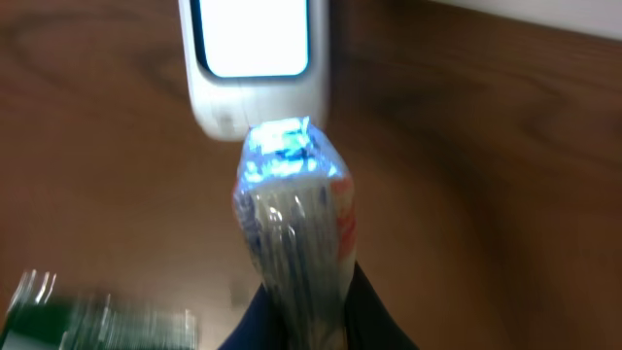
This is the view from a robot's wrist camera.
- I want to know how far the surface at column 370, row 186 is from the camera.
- Roughly 0.254 meters.
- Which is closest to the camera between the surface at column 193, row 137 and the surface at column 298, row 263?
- The surface at column 298, row 263.
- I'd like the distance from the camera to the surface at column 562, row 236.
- Roughly 0.261 meters.
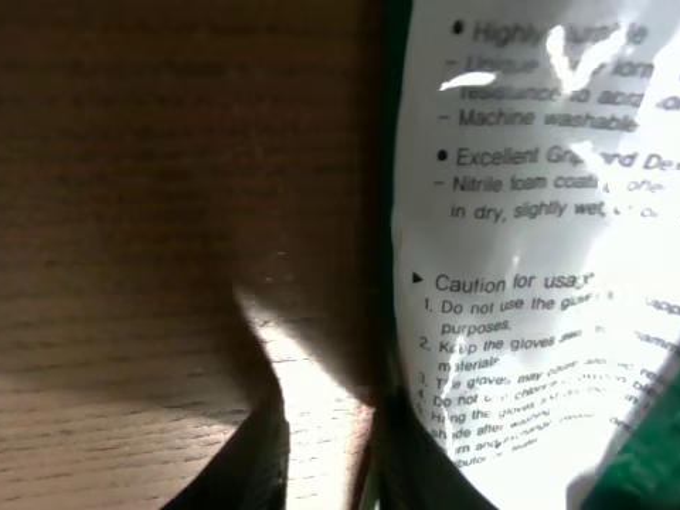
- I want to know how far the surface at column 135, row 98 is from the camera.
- Roughly 0.063 meters.
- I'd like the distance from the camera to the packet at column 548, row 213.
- Roughly 0.083 meters.
